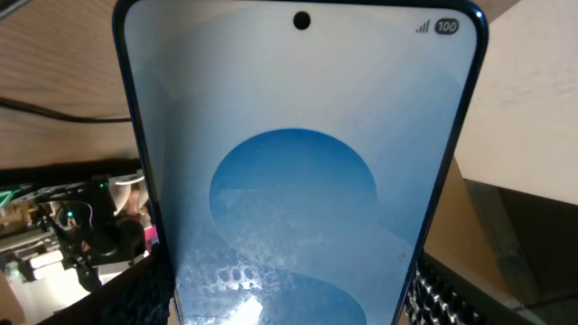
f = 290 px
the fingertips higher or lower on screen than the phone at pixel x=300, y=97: lower
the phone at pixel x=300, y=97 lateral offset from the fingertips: 0.003 m right
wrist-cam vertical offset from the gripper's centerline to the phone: 0.056 m up
